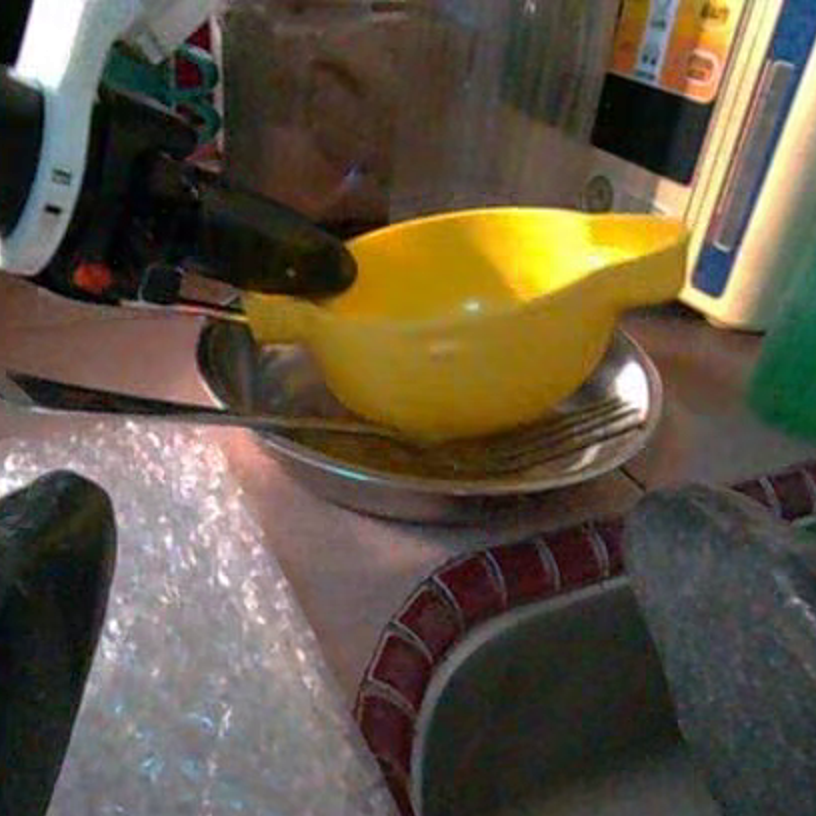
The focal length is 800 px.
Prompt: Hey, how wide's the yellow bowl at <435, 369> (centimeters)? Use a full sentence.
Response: The yellow bowl at <435, 369> is roughly 11.4 cm across.

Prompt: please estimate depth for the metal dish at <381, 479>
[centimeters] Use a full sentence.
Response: In camera coordinates, the metal dish at <381, 479> has a depth of 24.0 cm.

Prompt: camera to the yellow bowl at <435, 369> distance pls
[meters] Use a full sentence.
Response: The distance between the lens and the yellow bowl at <435, 369> is 0.238 m.

